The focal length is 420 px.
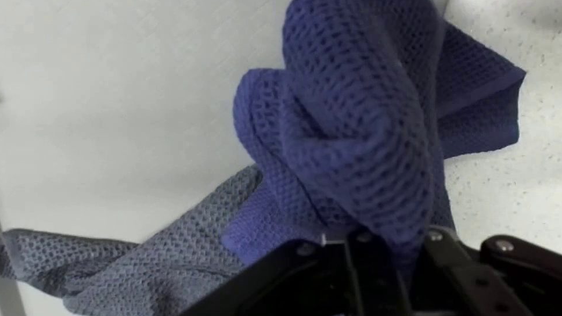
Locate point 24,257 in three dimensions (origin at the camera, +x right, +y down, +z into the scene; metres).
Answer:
(-0.186, 0.073, 0.314)

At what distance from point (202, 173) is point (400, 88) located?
20.8 centimetres

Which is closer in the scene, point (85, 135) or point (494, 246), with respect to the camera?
point (494, 246)

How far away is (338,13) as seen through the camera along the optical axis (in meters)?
0.13

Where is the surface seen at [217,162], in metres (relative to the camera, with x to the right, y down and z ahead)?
(-0.044, 0.003, 0.300)

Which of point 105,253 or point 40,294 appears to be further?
point 40,294

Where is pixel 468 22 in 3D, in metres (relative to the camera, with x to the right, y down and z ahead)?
(0.115, -0.083, 0.259)

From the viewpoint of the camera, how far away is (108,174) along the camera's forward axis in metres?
0.30

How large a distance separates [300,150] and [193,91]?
0.17 metres

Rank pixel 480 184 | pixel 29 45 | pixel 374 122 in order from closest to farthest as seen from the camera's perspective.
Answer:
1. pixel 374 122
2. pixel 29 45
3. pixel 480 184

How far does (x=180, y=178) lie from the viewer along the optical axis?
0.31 meters

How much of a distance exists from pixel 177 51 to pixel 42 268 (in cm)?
18.8

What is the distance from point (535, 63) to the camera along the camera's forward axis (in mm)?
270

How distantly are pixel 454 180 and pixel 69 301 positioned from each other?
297 mm

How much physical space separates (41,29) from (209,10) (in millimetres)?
100

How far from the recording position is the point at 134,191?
1.019 feet

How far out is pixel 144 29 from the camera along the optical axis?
0.850 ft

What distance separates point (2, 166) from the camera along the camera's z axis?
0.984 ft

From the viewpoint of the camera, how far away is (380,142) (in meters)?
0.11

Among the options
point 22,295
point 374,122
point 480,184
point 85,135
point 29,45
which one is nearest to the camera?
point 374,122

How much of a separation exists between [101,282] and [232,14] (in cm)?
19.7

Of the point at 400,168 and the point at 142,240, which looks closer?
the point at 400,168

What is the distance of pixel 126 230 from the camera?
326 mm
